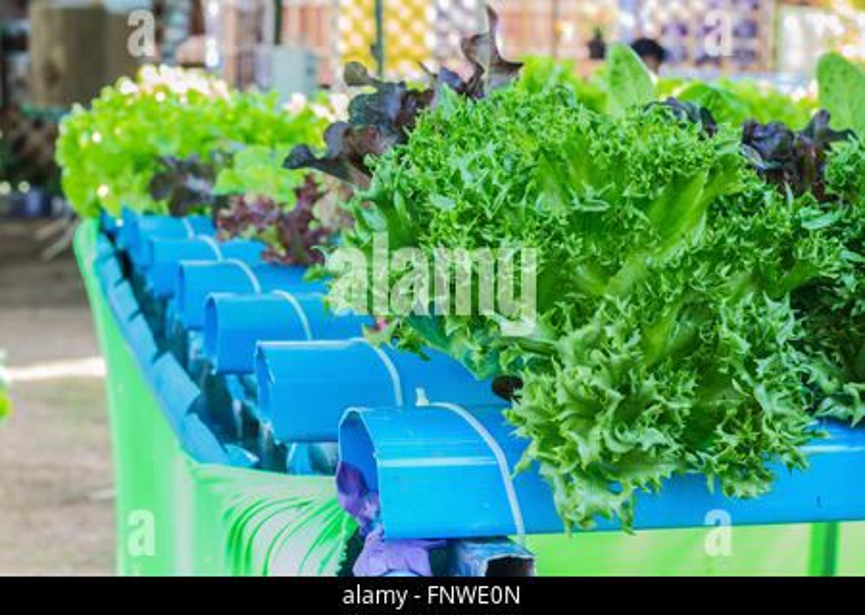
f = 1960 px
The physical width of the blue pvc pipe at (350, 381) comes out to 6.3 centimetres.
Side to side, the width of the green lettuce plant at (616, 287) is about 29.1 centimetres.
